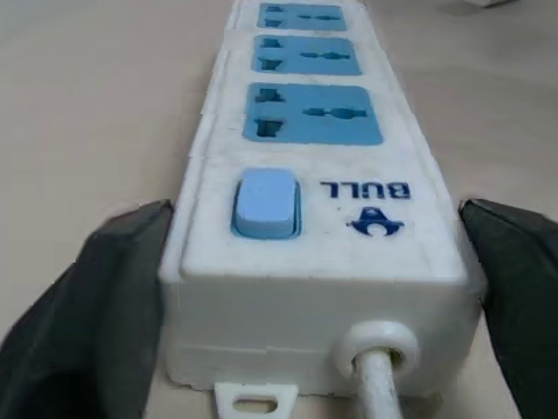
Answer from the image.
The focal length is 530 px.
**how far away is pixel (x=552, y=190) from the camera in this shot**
0.185 metres

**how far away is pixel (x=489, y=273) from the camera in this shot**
0.092 metres

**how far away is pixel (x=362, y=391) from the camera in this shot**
0.095 metres

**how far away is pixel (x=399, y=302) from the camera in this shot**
0.093 metres

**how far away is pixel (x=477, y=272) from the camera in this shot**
0.093 metres

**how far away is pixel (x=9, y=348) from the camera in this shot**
0.067 metres

